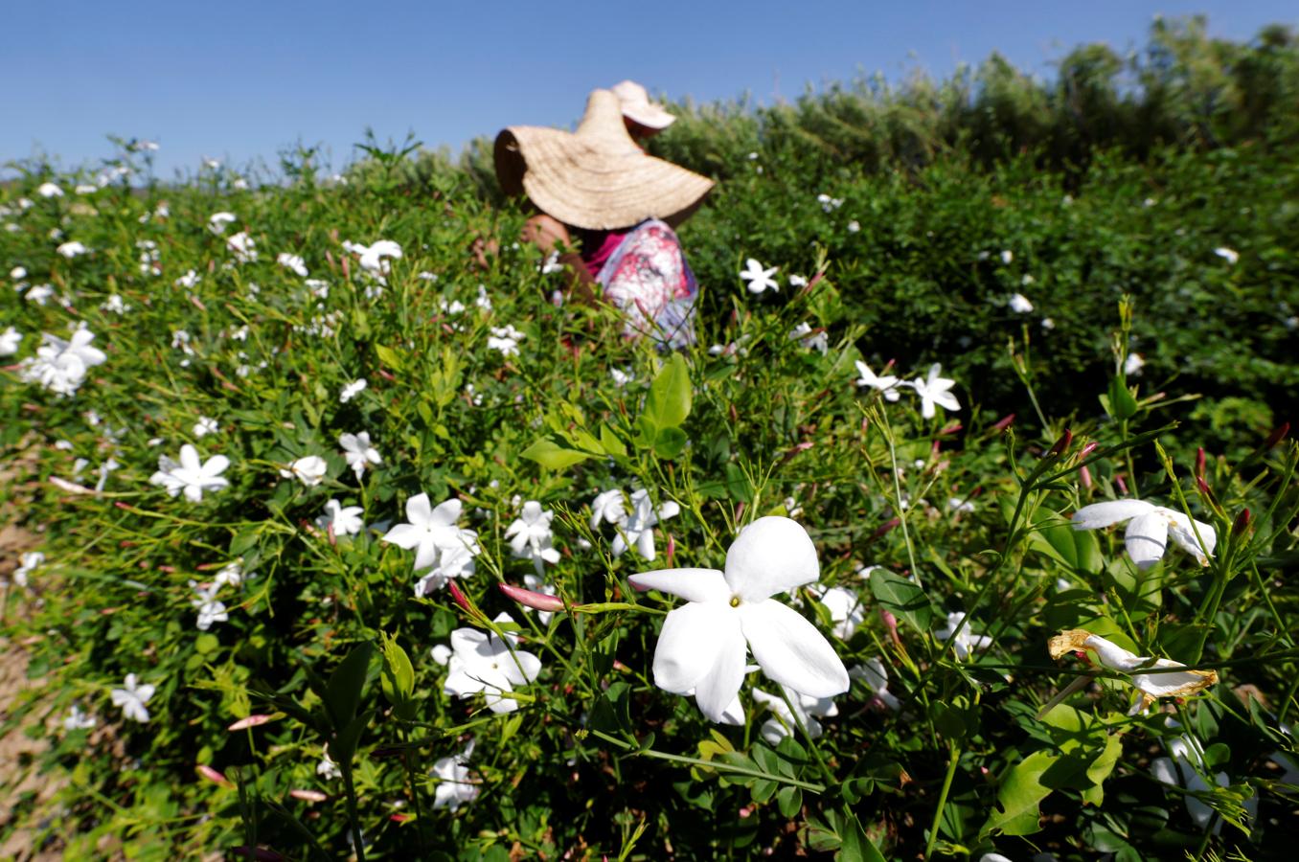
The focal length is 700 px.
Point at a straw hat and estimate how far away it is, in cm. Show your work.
Location: (594, 172)
Edges: (498, 149), (703, 196)
Span in the image = sqrt((703 - 498)^2 + (196 - 149)^2) = 210 px
True span: about 47.4 cm
Distance from the camera = focal length * true span / span in the image = 700 * 47.4 / 210 = 158.0 cm
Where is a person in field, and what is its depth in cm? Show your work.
Location: (609, 209)
Edges: (565, 131), (688, 344)
Span in the image = sqrt((688 - 565)^2 + (344 - 131)^2) = 246 px
True span: about 54.6 cm
Distance from the camera = focal length * true span / span in the image = 700 * 54.6 / 246 = 155.4 cm
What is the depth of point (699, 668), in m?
0.347
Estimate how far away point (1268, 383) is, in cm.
176.8
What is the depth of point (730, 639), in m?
0.357
